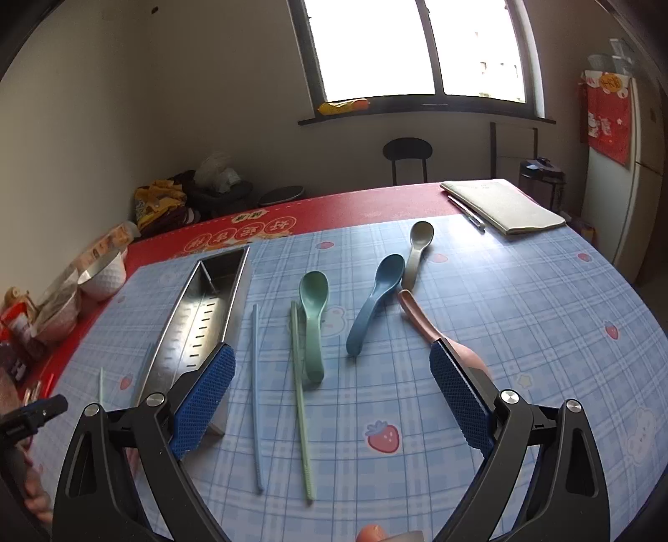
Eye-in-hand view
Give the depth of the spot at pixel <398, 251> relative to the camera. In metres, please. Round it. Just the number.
0.37
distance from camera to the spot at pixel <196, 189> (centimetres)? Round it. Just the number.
104
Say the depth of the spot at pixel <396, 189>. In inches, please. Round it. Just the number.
23
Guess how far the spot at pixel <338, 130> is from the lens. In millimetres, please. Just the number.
1143
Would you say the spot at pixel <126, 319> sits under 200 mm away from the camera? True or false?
false
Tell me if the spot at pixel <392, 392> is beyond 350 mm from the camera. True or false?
false
